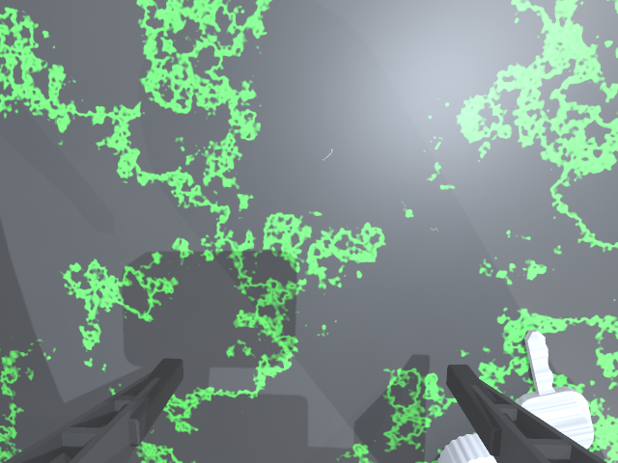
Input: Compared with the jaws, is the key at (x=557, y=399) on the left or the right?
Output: right
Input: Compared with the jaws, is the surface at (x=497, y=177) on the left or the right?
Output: right
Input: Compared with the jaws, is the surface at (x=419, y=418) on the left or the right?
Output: right
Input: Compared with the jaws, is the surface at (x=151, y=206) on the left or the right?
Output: left
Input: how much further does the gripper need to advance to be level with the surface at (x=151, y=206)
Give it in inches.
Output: Around 1.3 inches forward.
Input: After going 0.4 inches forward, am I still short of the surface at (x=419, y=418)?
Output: yes
